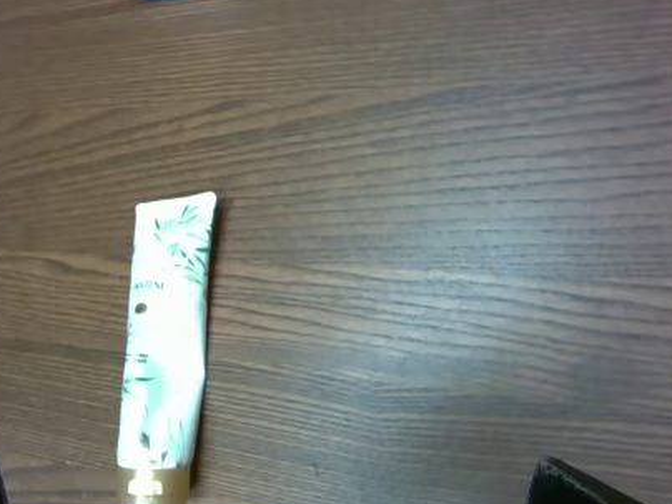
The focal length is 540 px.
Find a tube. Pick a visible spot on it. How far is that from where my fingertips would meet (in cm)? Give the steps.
Where the fingertips would meet: pixel (261, 486), depth ~ 9.5 cm
Tube: pixel (173, 222), depth ~ 37.9 cm
Forward = object depth - fingertip depth = 37.9 - 9.5 = 28.4 cm
Right of the fingertips ~ -6.2 cm
Down from the fingertips ~ -8.1 cm
Distance = sqrt(forward**2 + right**2 + down**2) = sqrt(28.4**2 + (-6.2)**2 + (-8.1)**2) = 30.2 cm
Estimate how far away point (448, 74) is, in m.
0.35
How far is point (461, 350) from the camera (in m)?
0.33
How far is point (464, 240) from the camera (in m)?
0.34
